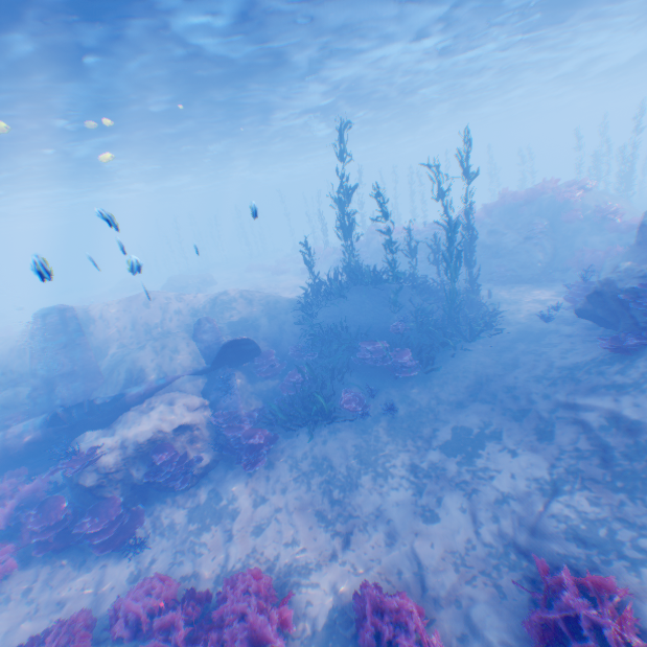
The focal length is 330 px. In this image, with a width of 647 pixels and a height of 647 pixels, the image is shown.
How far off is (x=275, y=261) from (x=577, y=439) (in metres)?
38.2

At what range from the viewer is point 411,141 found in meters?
58.0

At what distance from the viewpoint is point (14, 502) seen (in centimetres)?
988

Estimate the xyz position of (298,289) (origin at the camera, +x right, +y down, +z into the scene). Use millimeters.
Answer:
(-1699, -2324, 22646)

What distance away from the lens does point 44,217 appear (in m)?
59.5

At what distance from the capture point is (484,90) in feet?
101

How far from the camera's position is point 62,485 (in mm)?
10944

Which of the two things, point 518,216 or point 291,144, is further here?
point 291,144

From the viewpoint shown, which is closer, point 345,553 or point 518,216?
point 345,553

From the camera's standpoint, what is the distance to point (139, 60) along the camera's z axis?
1342cm

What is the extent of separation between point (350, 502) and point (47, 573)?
7905 mm

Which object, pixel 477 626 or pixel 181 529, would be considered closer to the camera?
pixel 477 626

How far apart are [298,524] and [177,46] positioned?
17.4 metres

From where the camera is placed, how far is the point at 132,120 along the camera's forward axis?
65.9ft

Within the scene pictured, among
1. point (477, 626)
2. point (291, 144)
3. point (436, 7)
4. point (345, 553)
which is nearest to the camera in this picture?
point (477, 626)

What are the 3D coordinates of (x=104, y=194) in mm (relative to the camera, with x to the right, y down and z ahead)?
(-30743, -17984, 46967)

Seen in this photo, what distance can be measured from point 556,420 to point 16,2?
1798 cm

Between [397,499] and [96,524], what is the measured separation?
313 inches

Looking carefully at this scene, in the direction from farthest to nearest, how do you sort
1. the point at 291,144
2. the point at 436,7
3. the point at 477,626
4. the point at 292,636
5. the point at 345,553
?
1. the point at 291,144
2. the point at 436,7
3. the point at 345,553
4. the point at 292,636
5. the point at 477,626

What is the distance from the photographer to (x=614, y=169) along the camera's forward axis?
76.8 m

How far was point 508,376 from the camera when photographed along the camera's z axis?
1019 cm

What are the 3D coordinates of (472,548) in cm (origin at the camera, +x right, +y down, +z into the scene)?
(303, 456, 677)

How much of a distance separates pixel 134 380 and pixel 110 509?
16.0 ft
